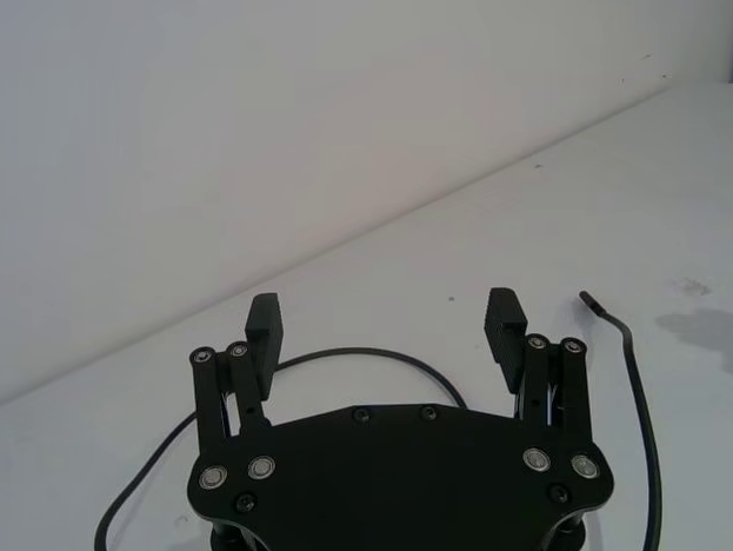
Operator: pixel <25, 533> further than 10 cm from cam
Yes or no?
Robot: yes
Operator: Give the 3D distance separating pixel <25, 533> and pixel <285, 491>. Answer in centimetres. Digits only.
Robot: 35.3
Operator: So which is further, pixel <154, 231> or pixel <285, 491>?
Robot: pixel <154, 231>
